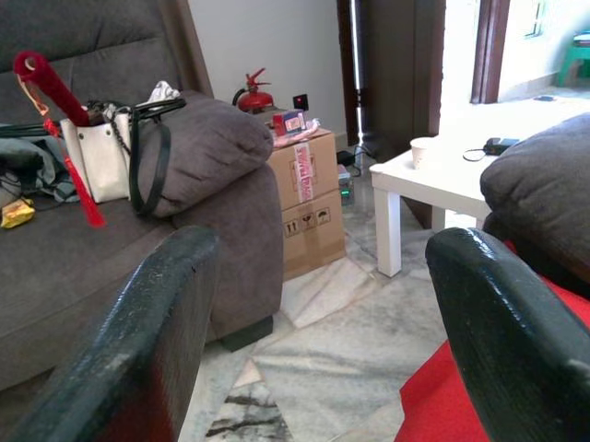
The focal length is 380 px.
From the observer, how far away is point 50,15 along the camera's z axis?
3.163 feet

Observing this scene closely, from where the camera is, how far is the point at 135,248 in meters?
0.70

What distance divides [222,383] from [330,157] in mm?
657

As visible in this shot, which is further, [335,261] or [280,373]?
[335,261]

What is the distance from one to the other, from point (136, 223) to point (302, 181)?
476mm

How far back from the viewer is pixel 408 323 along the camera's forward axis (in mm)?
943

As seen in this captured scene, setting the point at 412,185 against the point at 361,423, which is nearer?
the point at 361,423

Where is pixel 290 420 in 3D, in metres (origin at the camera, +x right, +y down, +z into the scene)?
(-0.012, 0.424, 0.786)

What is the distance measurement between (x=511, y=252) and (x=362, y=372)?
852 millimetres

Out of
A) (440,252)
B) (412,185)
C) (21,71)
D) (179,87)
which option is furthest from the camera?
(179,87)

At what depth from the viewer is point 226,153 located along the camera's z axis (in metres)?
0.69

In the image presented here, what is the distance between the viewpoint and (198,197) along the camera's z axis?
2.305 ft

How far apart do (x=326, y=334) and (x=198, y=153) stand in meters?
0.56

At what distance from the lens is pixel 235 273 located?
832 millimetres

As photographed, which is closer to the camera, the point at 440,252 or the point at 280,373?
the point at 440,252

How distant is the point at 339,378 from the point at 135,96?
906 millimetres

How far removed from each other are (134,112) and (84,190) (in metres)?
0.26

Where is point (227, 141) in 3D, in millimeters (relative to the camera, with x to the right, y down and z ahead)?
(-129, -147, 697)

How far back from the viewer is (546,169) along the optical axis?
16.15 inches

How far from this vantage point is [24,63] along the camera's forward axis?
0.52 m

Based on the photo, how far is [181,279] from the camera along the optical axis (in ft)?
0.23

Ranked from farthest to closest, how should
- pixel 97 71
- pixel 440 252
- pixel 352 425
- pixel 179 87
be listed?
pixel 179 87 > pixel 97 71 > pixel 352 425 > pixel 440 252

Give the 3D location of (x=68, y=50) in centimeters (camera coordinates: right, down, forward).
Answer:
(-60.6, -45.3, 99.1)
